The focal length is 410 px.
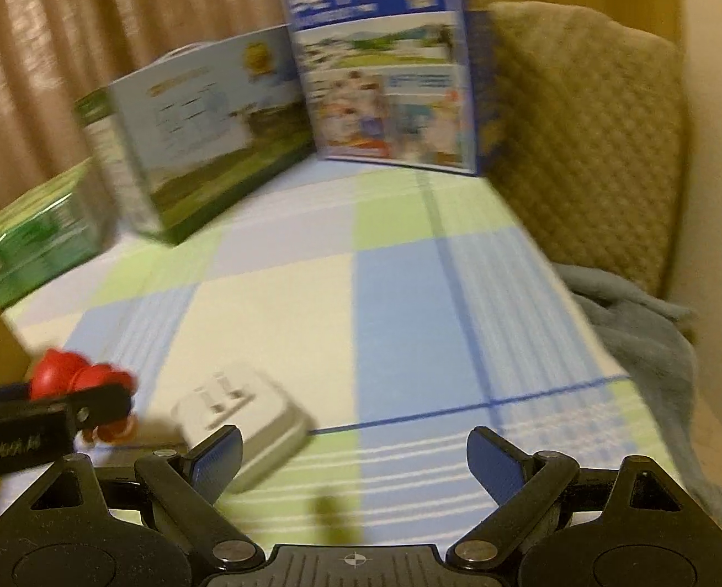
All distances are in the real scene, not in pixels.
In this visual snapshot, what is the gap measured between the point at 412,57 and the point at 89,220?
1.459ft

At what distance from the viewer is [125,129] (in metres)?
0.346

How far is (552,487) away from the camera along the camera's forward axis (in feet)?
0.234

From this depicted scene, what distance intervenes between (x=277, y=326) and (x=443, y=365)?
0.412 ft

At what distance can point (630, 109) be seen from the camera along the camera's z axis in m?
0.477

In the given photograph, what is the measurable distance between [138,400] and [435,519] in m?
0.220

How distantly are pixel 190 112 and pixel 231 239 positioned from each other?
6.23 inches

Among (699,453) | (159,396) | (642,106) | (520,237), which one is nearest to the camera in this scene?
(159,396)

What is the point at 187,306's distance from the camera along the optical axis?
340 millimetres

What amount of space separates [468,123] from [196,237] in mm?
324

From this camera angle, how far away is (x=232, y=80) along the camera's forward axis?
0.434 m

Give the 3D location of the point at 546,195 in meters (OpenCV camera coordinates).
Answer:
(0.271, -0.149, 0.555)

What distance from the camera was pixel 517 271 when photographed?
302 mm

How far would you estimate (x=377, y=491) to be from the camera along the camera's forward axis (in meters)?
0.187

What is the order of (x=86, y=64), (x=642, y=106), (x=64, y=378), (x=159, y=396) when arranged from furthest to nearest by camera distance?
(x=86, y=64) → (x=642, y=106) → (x=159, y=396) → (x=64, y=378)

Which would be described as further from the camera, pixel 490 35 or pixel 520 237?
pixel 490 35

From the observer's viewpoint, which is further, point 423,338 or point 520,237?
point 520,237

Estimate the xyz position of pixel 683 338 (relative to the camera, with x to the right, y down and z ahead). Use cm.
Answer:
(46.5, 5.2, 45.8)

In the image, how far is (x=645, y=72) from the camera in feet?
1.450

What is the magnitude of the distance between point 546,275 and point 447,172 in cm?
20.7

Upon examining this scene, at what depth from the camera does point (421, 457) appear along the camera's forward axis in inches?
7.80

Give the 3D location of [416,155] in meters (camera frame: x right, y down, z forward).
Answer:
(0.065, -0.163, 0.464)
